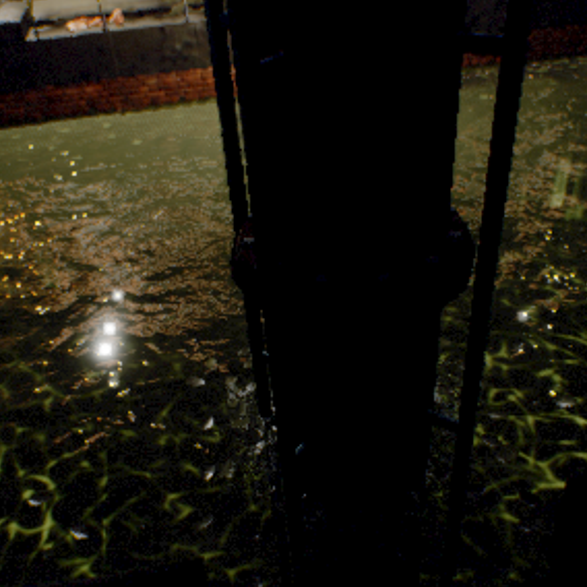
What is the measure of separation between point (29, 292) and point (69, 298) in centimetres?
71

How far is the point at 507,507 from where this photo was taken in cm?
878

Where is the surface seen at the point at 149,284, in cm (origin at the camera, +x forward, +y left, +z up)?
(1276, 273, 13)

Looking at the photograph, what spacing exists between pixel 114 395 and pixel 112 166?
3.93 meters

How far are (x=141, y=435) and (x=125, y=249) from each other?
3.72m

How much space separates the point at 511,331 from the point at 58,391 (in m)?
8.10

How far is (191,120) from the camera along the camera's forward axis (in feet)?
37.8

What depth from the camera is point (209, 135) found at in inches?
461

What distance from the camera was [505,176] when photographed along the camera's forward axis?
295 cm

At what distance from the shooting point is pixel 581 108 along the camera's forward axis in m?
12.9

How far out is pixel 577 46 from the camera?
1222cm

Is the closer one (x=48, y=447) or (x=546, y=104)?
(x=48, y=447)

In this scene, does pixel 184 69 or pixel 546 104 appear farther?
pixel 546 104

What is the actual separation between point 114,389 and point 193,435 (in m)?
1.71

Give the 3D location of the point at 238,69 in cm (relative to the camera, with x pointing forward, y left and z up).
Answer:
(250, 20, 81)

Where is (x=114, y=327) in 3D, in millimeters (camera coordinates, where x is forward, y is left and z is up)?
(12248, 3275, -676)

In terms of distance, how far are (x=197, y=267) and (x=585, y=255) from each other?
7.80 meters

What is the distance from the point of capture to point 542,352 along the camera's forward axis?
11.6 m

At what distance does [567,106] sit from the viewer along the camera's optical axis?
505 inches

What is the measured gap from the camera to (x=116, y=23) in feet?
35.4
